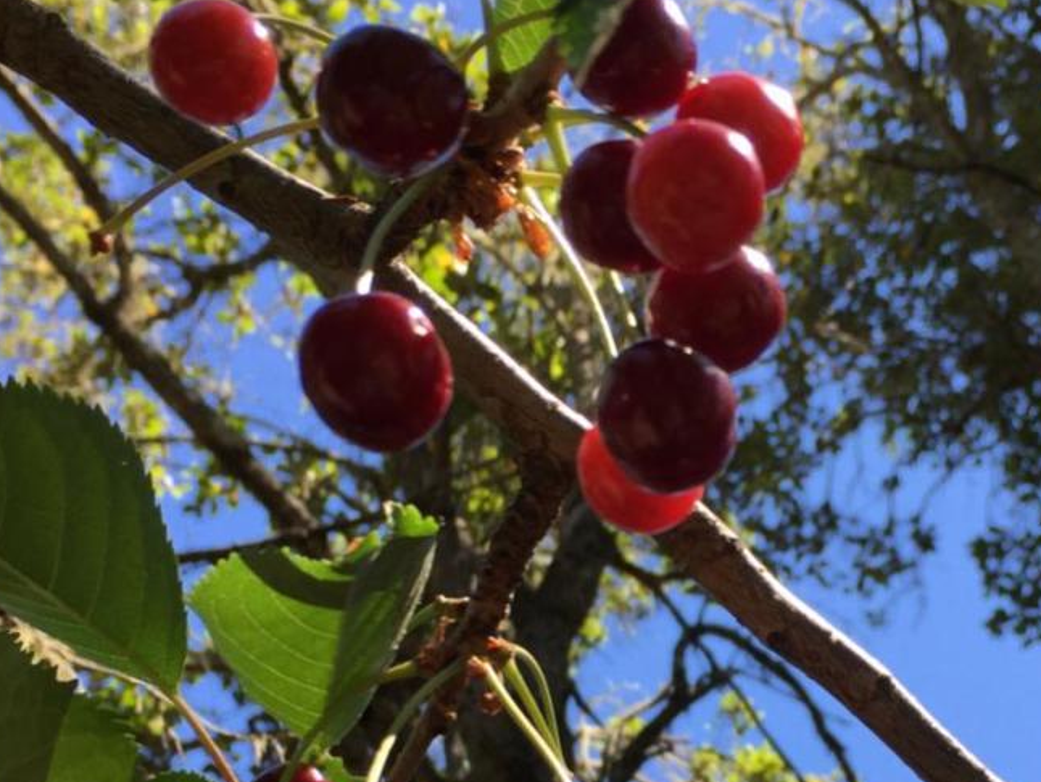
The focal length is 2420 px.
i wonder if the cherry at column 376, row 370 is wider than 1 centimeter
yes
